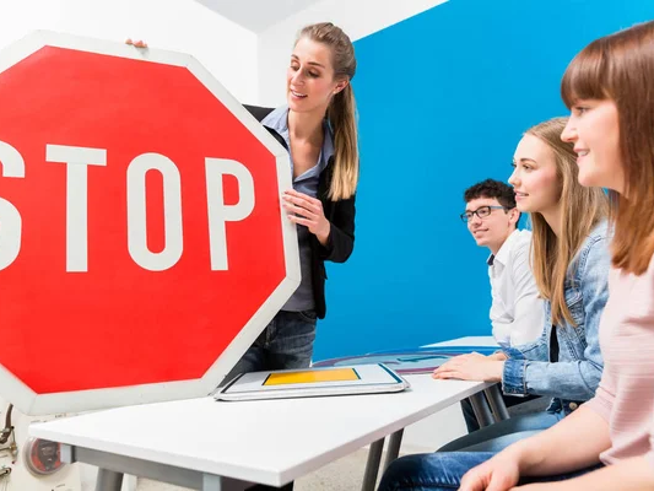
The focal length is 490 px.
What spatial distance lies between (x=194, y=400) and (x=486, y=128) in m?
2.07

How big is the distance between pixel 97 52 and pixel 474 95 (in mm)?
2062

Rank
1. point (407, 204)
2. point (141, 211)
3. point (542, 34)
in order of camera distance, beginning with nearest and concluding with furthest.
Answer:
point (141, 211), point (542, 34), point (407, 204)

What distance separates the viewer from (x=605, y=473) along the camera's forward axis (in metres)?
0.53

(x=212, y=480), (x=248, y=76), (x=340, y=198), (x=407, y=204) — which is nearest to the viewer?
(x=212, y=480)

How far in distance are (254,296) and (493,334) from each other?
153 centimetres

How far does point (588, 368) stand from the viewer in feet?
2.90

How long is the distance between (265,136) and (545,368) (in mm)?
659

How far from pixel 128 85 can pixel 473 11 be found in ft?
7.19

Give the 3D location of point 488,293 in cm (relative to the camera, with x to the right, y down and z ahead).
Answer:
(75, 22, 230)

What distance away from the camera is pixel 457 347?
213 cm

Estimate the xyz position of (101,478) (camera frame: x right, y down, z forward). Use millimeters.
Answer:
(-286, 295, 614)

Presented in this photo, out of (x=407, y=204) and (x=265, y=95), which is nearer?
(x=407, y=204)

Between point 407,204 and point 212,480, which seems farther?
point 407,204

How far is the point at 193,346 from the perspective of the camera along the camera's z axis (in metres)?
0.72

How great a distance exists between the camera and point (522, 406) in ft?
5.06

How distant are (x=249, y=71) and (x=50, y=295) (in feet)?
9.84

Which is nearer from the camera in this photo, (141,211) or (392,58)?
(141,211)

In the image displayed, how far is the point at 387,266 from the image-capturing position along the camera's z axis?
2.69m

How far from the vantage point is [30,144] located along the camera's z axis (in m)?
0.66

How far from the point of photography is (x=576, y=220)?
3.67 feet

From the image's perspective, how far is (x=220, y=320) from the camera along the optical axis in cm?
74

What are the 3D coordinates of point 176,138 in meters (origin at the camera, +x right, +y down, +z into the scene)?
(-0.24, -0.17, 0.77)
